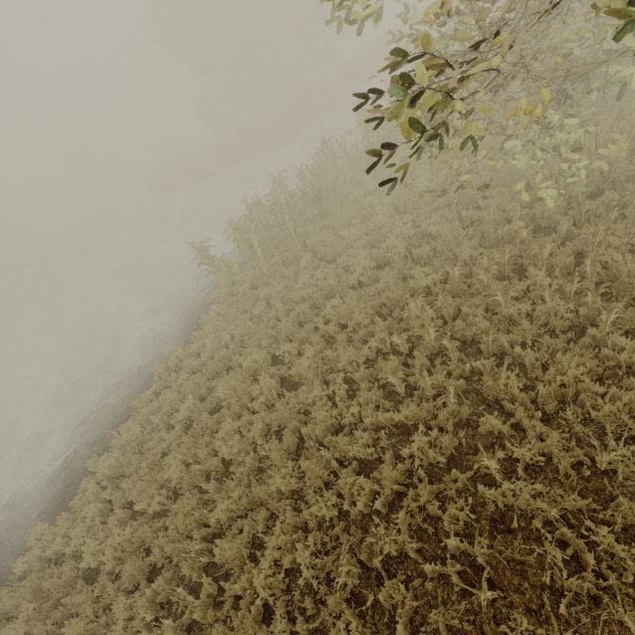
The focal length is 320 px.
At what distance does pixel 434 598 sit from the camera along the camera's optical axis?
3978 mm

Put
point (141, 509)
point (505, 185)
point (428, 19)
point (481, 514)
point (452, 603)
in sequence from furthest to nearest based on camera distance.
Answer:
point (505, 185), point (141, 509), point (428, 19), point (481, 514), point (452, 603)

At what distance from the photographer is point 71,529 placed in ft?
23.7

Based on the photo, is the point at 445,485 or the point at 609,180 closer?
the point at 445,485

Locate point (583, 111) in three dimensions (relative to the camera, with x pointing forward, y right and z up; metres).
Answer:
(5.86, 4.89, 3.78)

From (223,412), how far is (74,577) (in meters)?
4.17

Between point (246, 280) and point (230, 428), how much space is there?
5697 mm

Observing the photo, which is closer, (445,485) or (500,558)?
(500,558)

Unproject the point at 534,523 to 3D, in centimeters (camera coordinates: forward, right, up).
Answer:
(389, 265, -251)

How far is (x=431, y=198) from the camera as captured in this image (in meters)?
9.40

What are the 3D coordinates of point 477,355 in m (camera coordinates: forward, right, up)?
(5.89, 2.95, -0.71)

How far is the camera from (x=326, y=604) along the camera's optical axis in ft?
14.5

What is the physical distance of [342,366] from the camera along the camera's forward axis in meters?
7.00

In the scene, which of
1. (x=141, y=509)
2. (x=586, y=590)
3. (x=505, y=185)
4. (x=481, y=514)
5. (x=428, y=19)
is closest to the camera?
(x=586, y=590)

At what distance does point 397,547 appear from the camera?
14.3 feet

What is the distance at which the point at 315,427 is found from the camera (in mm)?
6030

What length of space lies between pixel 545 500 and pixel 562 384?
1960 millimetres

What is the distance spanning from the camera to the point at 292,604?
4.60 m

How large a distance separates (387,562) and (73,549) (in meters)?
6.67

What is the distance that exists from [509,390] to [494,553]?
2343 millimetres

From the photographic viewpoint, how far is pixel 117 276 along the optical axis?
2184cm

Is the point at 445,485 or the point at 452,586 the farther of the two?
the point at 445,485
